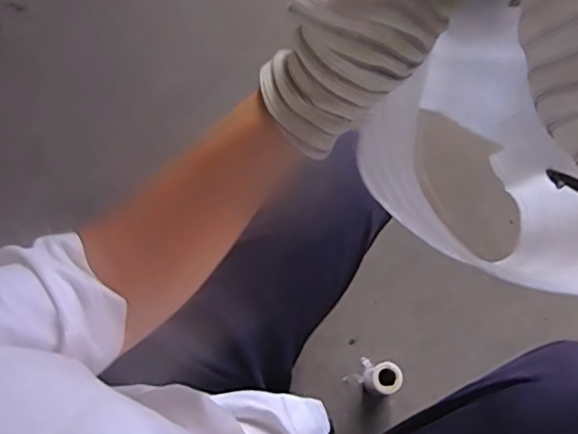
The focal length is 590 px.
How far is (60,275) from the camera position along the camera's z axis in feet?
1.025

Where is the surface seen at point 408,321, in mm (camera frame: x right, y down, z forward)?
(184, 160, 901)

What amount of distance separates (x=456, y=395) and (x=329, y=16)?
0.414m

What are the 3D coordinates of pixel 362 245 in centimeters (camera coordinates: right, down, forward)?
(6.8, 2.7, 54.8)

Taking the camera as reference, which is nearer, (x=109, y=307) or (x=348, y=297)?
(x=109, y=307)

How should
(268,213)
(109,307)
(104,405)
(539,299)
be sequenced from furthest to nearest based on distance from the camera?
1. (539,299)
2. (268,213)
3. (109,307)
4. (104,405)

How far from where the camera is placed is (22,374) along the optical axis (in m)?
0.247

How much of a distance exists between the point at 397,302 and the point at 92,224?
0.643 m

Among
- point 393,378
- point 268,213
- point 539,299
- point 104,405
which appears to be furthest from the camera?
point 539,299

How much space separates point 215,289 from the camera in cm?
51.0

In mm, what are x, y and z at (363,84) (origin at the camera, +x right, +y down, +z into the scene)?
(32, -57, 253)

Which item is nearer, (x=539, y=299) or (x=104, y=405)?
(x=104, y=405)

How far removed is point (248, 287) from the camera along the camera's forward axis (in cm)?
51.6

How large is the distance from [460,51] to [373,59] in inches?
3.17

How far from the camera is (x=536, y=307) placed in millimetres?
880

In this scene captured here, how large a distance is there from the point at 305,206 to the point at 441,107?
0.188m

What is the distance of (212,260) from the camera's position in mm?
355

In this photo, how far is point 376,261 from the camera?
0.928 meters

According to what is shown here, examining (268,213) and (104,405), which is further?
(268,213)

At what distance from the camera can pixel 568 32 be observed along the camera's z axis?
0.503ft

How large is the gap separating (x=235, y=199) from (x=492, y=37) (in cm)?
15.4

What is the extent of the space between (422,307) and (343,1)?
28.98 inches

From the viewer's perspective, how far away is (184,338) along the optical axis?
0.504 meters
